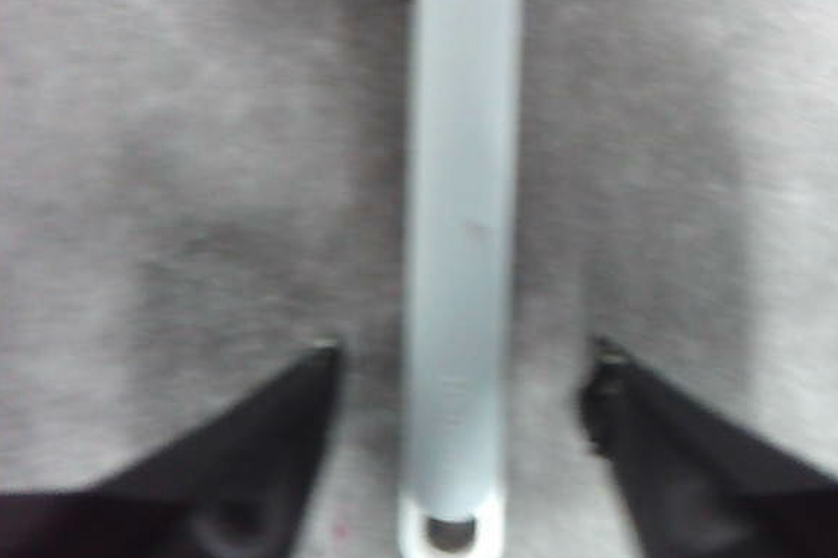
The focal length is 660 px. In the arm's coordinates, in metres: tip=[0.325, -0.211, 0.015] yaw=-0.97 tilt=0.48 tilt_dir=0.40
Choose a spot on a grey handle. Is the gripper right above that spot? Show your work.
Grey handle: pixel (457, 243)
Going straight down, the gripper lands at: (464, 362)
Offset right in the image ≈ -0.003 m
Offset up in the image ≈ 0.023 m
Image right, in the arm's axes = (cos(yaw), sin(yaw)) = (cos(-0.97), sin(-0.97)) = (0.565, -0.825)
Image up, in the arm's axes = (-sin(yaw), cos(yaw)) = (0.825, 0.565)
Move = offset right * image right + offset up * image up = -0.003 * (0.565, -0.825) + 0.023 * (0.825, 0.565) = (0.017, 0.015) m
Goal = tip + move = (0.325, -0.211) + (0.017, 0.015) = (0.342, -0.196) m
Distance to move = sqrt(0.017^2 + 0.015^2) = 0.023 m
Lined up (within 0.02 m)? 0.023 >= 0.02, so no
